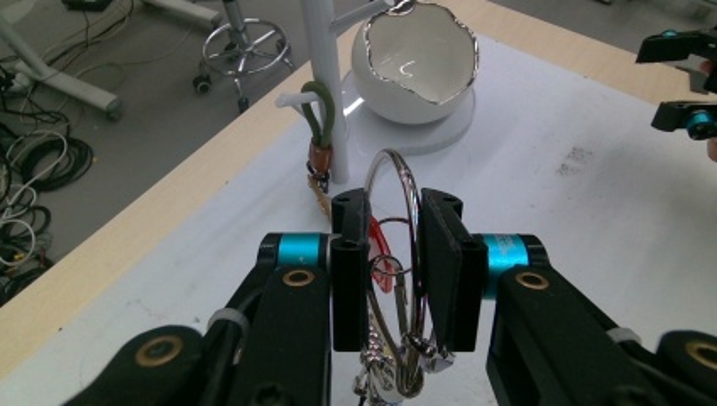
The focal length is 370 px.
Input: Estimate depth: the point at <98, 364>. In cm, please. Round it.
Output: Approximately 31cm.
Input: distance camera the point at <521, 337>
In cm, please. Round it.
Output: Looks like 6cm.
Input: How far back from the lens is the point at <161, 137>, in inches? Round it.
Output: The point at <161, 137> sits about 51in away.
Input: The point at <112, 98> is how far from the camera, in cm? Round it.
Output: The depth is 129cm.
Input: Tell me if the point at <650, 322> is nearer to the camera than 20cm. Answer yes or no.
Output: No
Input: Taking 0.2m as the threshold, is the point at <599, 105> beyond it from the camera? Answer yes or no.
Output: Yes
